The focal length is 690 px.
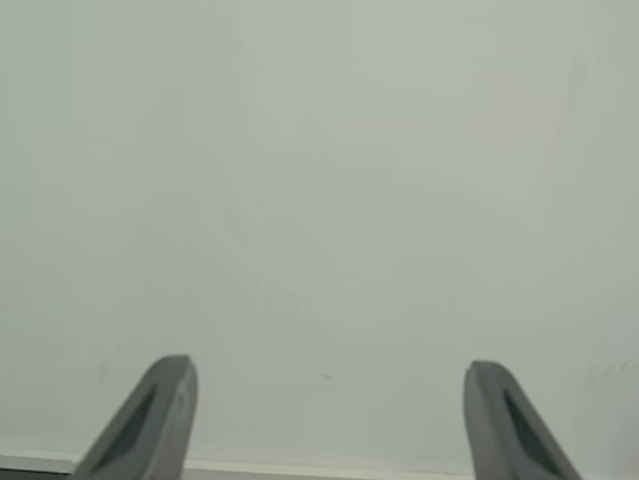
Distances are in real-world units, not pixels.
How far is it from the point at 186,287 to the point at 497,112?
366 millimetres

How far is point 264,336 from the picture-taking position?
74.0 cm

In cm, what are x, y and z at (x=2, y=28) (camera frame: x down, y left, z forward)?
(-20.2, 30.9, 69.8)

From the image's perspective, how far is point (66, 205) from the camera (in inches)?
29.40

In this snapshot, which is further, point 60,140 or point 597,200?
point 60,140

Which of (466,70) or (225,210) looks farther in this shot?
(225,210)

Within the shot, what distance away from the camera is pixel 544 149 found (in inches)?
23.76

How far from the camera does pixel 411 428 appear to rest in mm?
733

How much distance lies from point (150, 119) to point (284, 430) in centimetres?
36.8

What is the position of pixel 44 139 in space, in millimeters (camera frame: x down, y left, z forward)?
(-101, 284, 727)

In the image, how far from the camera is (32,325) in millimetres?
815

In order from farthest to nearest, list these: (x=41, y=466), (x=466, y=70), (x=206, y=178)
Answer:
(x=41, y=466) > (x=206, y=178) > (x=466, y=70)

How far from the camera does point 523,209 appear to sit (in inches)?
24.61

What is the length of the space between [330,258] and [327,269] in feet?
0.042

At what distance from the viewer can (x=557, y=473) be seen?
0.083 meters

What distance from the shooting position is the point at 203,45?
0.653 meters

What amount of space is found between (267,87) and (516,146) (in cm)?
23.0

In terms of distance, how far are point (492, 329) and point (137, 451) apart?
24.36 inches

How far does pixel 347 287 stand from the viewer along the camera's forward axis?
69.6cm

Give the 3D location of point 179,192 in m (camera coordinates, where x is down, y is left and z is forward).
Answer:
(-0.046, 0.143, 0.708)

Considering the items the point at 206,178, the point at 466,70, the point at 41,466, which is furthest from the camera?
the point at 41,466

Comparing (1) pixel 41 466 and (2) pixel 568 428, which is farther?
(1) pixel 41 466

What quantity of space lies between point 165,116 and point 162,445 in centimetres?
62.5
